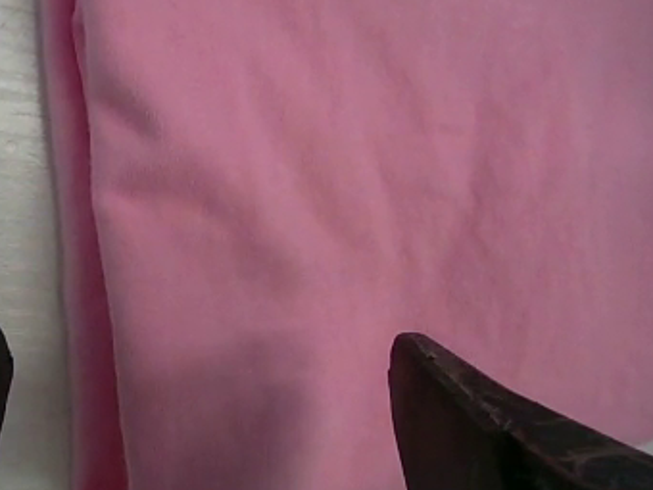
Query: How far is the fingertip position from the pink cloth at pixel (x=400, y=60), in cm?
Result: The fingertips are 9.0 centimetres from the pink cloth at pixel (x=400, y=60).
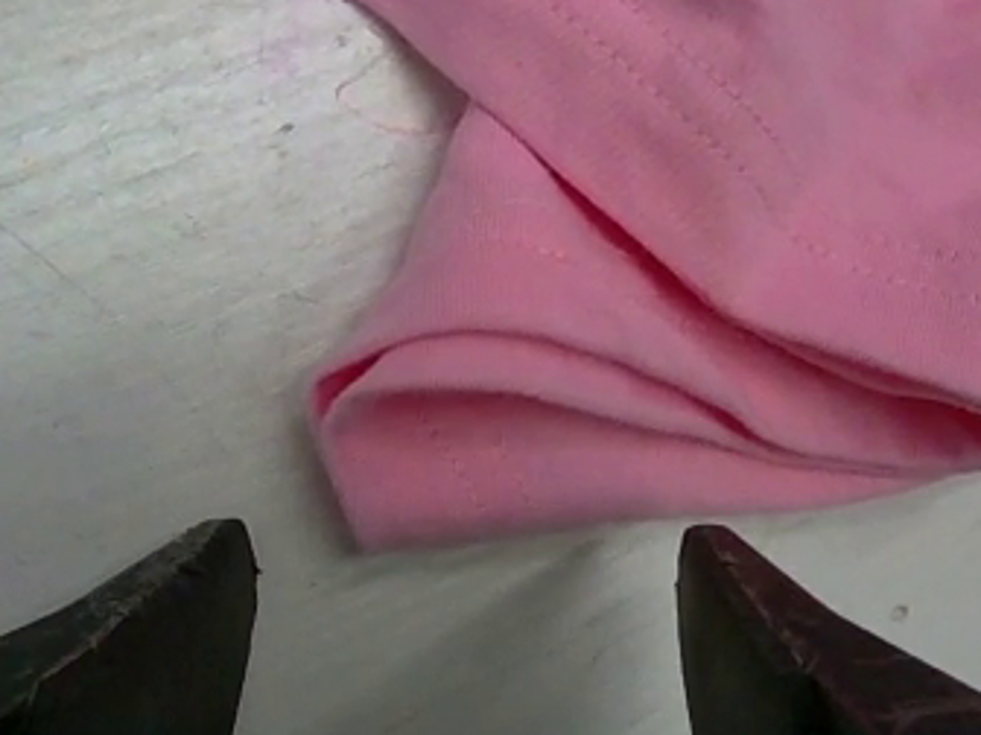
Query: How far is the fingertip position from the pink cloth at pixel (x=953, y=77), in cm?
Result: The fingertips are 9.7 centimetres from the pink cloth at pixel (x=953, y=77).
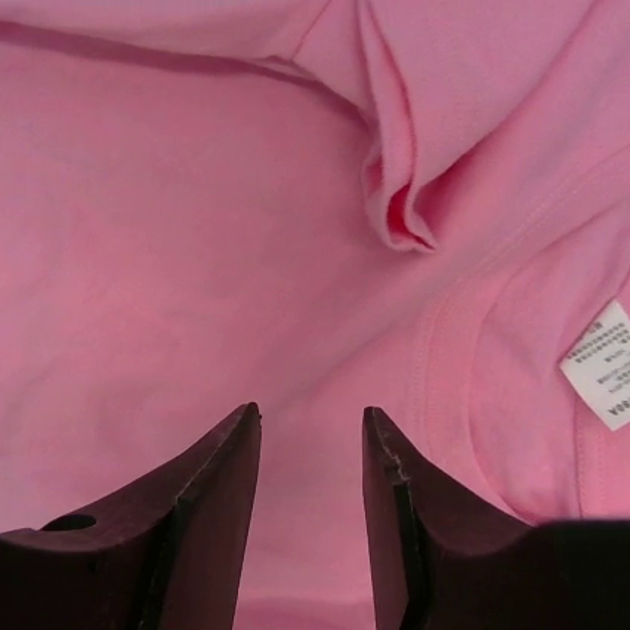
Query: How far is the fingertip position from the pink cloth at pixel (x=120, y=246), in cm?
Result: The fingertips are 11.8 centimetres from the pink cloth at pixel (x=120, y=246).
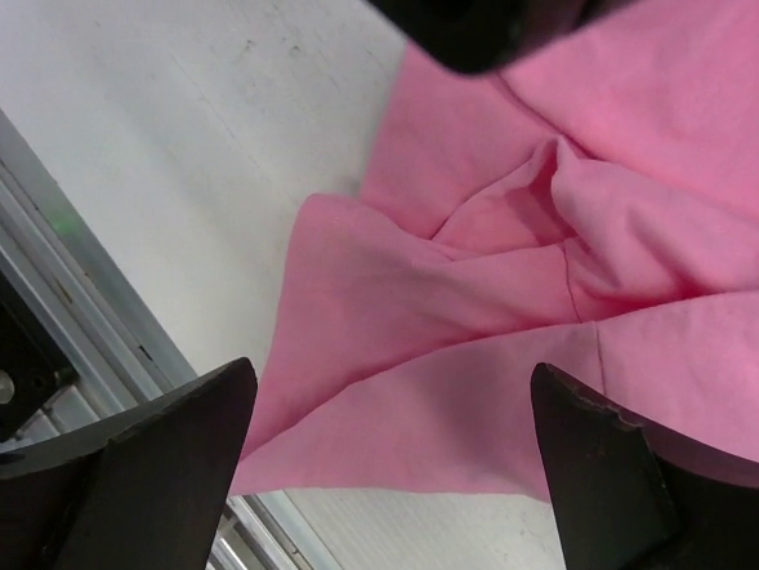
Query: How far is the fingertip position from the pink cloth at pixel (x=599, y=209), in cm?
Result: The fingertips are 8.5 centimetres from the pink cloth at pixel (x=599, y=209).
